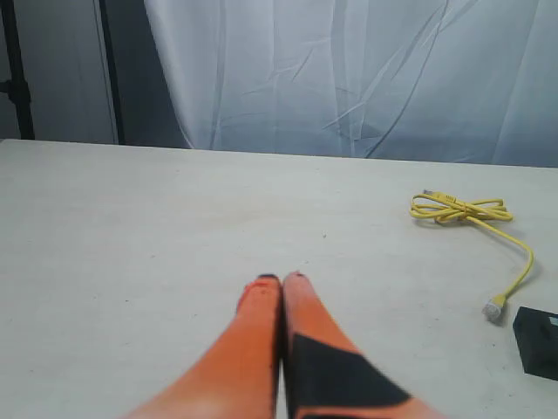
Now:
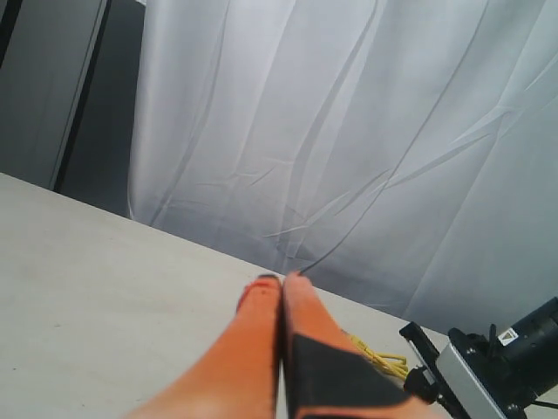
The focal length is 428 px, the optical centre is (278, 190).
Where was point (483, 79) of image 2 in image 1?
out of view
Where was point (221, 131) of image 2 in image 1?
[244, 30]
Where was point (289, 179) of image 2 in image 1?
[330, 58]
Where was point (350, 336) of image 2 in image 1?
[435, 194]
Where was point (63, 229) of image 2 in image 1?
[132, 175]
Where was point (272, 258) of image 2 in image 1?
[338, 146]
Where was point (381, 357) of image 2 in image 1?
[474, 205]
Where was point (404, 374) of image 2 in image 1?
[502, 215]
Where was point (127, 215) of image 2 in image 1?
[186, 145]
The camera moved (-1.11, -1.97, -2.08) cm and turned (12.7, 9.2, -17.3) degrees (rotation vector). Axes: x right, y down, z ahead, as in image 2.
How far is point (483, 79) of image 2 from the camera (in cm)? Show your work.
In image 1: out of view, so can't triangulate
Estimated depth ≈ 70.4 cm
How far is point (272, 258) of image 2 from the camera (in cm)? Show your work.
In image 1: (338, 146)
Lens distortion: small
Corrected for the turn = (338, 146) rotated by (-12.7, -9.2, 17.3) degrees = (266, 249)
Disparity in y = 249 − 258 = -9 px, too small to triangulate
Estimated depth ≈ 81.1 cm
